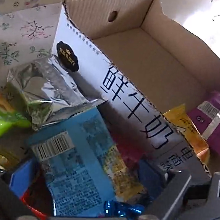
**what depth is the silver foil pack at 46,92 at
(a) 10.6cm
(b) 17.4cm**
b

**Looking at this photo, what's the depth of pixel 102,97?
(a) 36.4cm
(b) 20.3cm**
b

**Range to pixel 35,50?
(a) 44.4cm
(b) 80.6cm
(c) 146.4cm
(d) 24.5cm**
d

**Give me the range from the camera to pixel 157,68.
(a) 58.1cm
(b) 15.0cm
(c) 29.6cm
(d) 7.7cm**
c

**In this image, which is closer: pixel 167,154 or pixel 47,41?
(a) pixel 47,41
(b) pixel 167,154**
b

